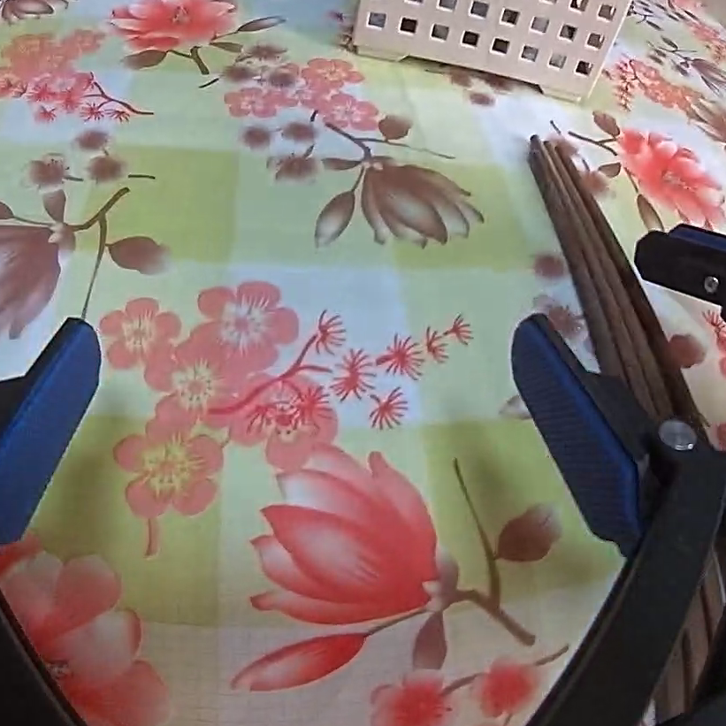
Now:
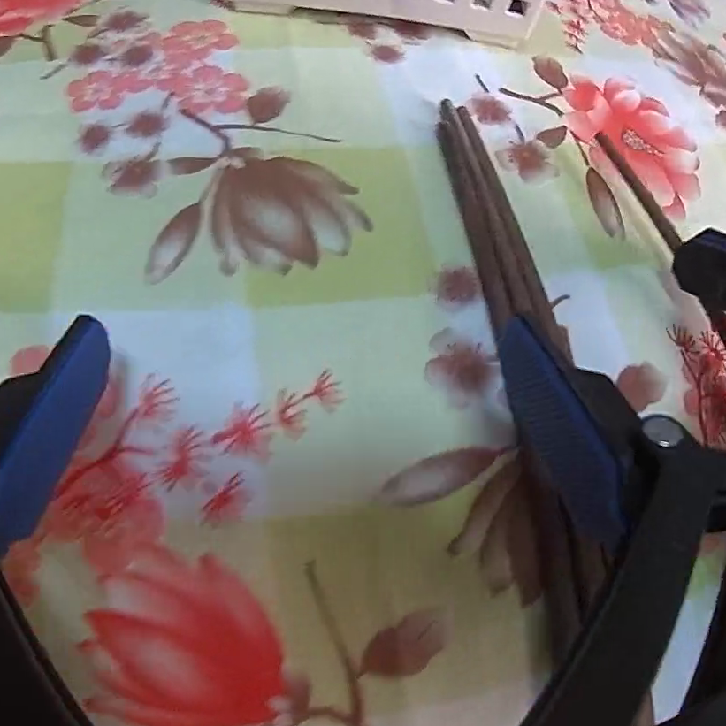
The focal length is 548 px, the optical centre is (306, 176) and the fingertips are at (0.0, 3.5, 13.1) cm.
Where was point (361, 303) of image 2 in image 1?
[480, 271]
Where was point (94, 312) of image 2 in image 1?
[268, 265]
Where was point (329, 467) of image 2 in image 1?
[465, 387]
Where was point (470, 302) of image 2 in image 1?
[560, 278]
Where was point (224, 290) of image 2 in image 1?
[377, 255]
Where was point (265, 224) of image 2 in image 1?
[404, 211]
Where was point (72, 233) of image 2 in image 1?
[244, 205]
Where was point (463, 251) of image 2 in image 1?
[553, 243]
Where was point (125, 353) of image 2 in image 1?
[299, 295]
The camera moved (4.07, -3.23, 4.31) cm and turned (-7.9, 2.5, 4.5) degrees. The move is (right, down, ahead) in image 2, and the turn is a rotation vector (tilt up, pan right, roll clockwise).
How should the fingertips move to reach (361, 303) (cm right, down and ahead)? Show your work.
Same point in image 1: (480, 271)
Lens distortion: small
With the camera's turn undone = (480, 271) rotated by (7.9, -2.5, -4.5) degrees = (456, 181)
Disparity in y = 181 - 303 = -122 px
Pixels from centre = 181 - 176 = 5 px
Depth = (focal length × move down - pixels from centre × move ahead) / disparity = (548 × (-3.23) - 5 × 4.31) / (-122) = (-1770.04 - 21.55) / (-122) = -1791.59 / (-122) = 14.7 cm
Right of the camera = (x - centre x) × depth / focal length = (361 - 306) × 14.7 / 548 = 1.5 cm
Down from the camera = (y - centre y) × depth / focal length = (303 - 176) × 14.7 / 548 = 3.4 cm
From the fingertips = (right, down, depth) - fingertips = (1.5, 3.4, 14.7) - (0.0, 3.5, 13.1) = (1.5, -0.1, 1.6) cm
Between the fingers? no
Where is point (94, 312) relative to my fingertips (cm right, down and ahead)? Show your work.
Same point in image 1: (268, 265)
Lens distortion: too large to triangulate
Estimated depth ≈ 14.0 cm
Right of the camera ≈ -5.9 cm
Down from the camera ≈ 3.8 cm
From the fingertips = (right, down, depth) - fingertips = (-5.9, 3.8, 14.0) - (0.0, 3.5, 13.1) = (-5.9, 0.3, 0.9) cm
Between the fingers? no
